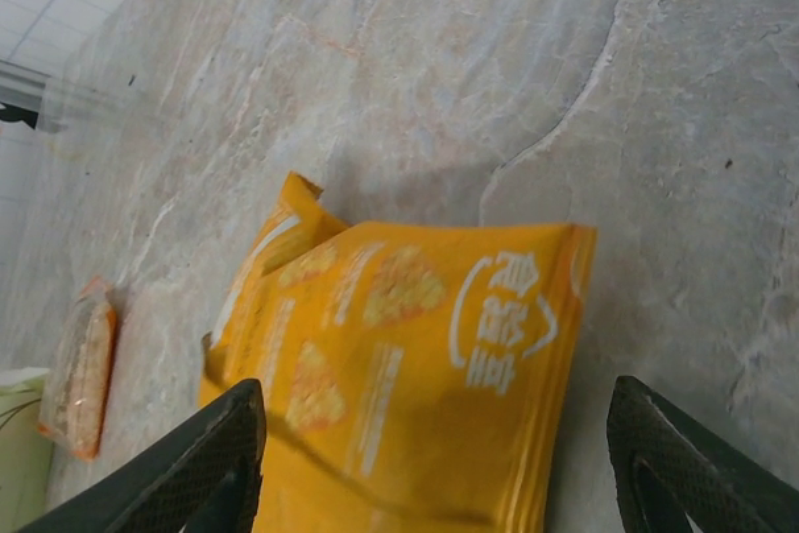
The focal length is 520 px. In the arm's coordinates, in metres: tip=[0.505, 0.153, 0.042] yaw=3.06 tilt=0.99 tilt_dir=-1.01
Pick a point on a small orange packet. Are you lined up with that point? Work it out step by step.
Small orange packet: pixel (78, 376)
Going straight down, the gripper lands at: (438, 405)
Gap right in the picture ≈ -0.280 m
Gap up in the picture ≈ 0.000 m
Picture right, in the arm's axes = (cos(yaw), sin(yaw)) = (cos(3.06), sin(3.06)) = (-0.997, 0.082)
Picture up, in the arm's axes = (-sin(yaw), cos(yaw)) = (-0.082, -0.997)
Move = gap right × picture right + gap up × picture up = -0.280 × (-0.997, 0.082) + 0.000 × (-0.082, -0.997) = (0.279, -0.023) m
New position = tip + move = (0.505, 0.153) + (0.279, -0.023) = (0.784, 0.130) m
Distance to move = √(0.279² + (-0.023)²) = 0.280 m
Lined up (within 0.02 m)? 0.280 ≥ 0.02, so no
